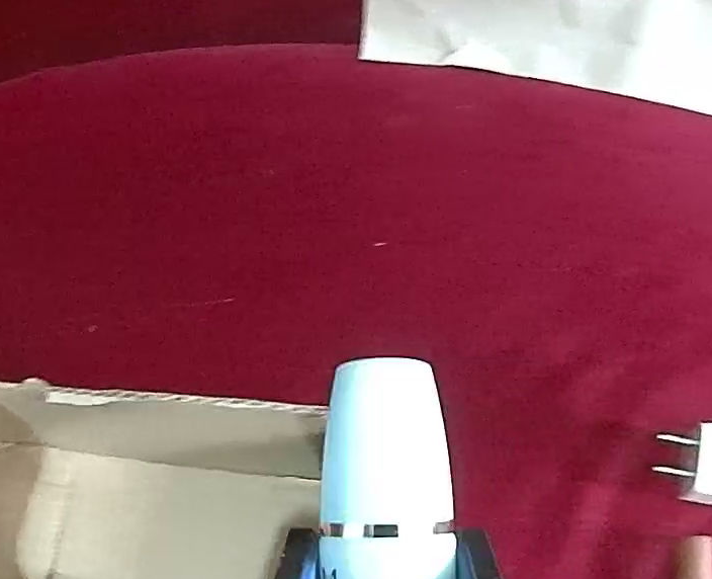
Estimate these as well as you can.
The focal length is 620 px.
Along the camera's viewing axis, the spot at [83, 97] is 41.7cm out.
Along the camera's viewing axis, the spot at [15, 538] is 23.4cm out.
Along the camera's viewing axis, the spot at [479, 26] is 36.0cm out.
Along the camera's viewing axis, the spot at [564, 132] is 32.6cm out.
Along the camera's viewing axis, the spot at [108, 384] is 27.5cm out.
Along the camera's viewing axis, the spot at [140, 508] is 23.6cm out.
